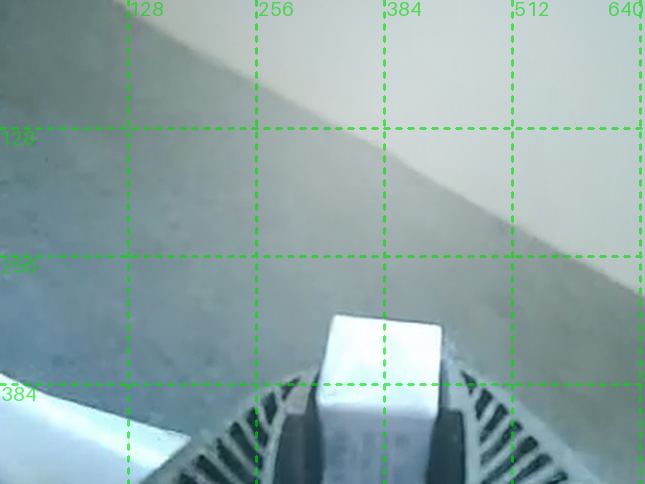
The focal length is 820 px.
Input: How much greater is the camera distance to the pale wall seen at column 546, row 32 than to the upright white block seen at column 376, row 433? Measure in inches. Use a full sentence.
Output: The depth gap between the upright white block seen at column 376, row 433 and the farther pale wall seen at column 546, row 32 is 12.0 in.
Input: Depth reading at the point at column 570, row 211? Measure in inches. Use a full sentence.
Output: The point at column 570, row 211 appears at a camera distance of 18.4 in.
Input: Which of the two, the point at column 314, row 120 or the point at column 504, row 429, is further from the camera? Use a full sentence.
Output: Comparing the point at column 504, row 429 and the point at column 314, row 120, the more distant object is the point at column 314, row 120.
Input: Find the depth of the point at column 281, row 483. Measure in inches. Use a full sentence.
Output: The z-distance from the camera to the point at column 281, row 483 is 4.4 in.
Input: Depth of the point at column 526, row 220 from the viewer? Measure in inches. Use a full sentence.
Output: The point at column 526, row 220 sits 19.3 in from the camera.
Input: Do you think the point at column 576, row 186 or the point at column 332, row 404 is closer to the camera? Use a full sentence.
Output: In the depth comparison of the point at column 576, row 186 and the point at column 332, row 404, the closer one is the point at column 332, row 404.
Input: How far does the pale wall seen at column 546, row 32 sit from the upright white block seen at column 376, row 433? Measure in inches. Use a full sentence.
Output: distance from the upright white block seen at column 376, row 433 to the pale wall seen at column 546, row 32 is roughly 13.9 in
